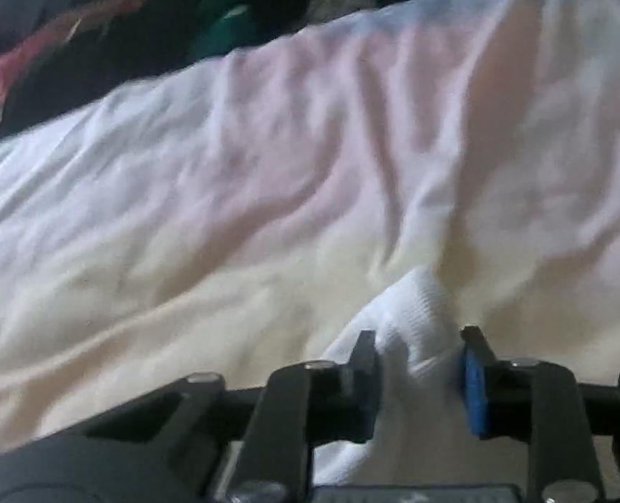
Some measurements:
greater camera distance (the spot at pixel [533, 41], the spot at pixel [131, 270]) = The spot at pixel [533, 41].
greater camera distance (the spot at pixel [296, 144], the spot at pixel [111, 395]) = The spot at pixel [296, 144].
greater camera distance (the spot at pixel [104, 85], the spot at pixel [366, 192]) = The spot at pixel [104, 85].
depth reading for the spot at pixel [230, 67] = 41.8 cm.
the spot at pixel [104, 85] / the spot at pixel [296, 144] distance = 67.5 cm.
